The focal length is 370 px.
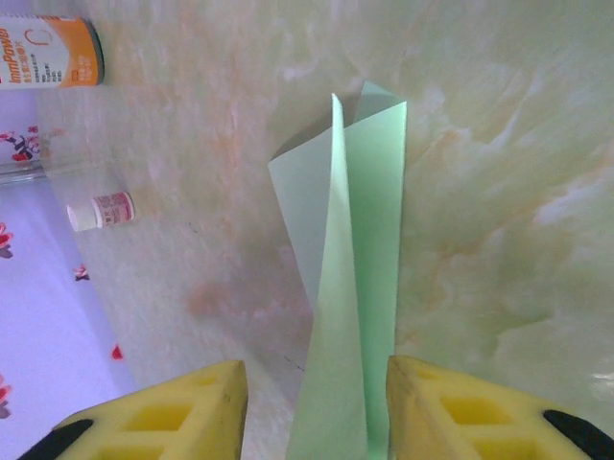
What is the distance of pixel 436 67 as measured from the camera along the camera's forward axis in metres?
0.110

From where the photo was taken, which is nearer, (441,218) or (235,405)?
(235,405)

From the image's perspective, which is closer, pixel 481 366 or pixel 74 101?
pixel 481 366

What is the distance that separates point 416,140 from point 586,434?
0.089 meters

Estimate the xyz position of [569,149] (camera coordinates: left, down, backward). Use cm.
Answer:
(-6.4, -2.0, -9.2)

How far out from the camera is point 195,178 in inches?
9.68

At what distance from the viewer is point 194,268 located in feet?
0.957

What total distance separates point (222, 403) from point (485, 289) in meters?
0.088

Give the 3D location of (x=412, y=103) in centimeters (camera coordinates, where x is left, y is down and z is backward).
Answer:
(-3.3, -4.1, -11.9)

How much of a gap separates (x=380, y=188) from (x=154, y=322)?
1.225 feet

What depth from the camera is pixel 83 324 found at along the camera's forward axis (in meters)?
0.709

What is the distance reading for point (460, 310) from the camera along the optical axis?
128 millimetres

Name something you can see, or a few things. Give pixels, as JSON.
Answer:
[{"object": "paper plane", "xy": [349, 287]}]

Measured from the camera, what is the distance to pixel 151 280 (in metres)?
0.387

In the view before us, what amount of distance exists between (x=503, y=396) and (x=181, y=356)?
0.372 m

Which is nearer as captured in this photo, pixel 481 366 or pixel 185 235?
pixel 481 366

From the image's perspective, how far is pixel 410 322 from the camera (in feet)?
0.478

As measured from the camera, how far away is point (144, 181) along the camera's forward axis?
317 millimetres
